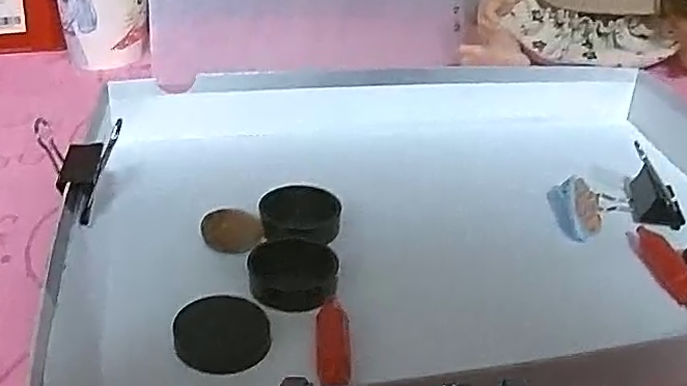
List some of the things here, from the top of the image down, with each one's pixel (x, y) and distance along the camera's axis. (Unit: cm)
black binder clip: [78, 170]; 28.9 cm
black binder clip: [651, 201]; 34.4 cm
black round cap: [298, 212]; 31.7 cm
brown round object: [224, 230]; 29.7 cm
black round cap: [286, 275]; 27.9 cm
black round cap: [221, 334]; 25.4 cm

